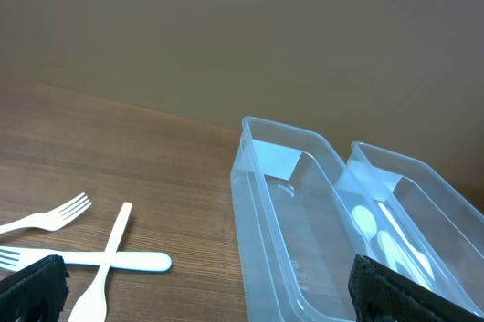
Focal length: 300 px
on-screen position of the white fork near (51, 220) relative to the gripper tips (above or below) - above
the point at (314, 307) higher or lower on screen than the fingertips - lower
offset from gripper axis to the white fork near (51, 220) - 16.2cm left; 11.2cm down
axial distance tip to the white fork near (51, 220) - 17.5cm
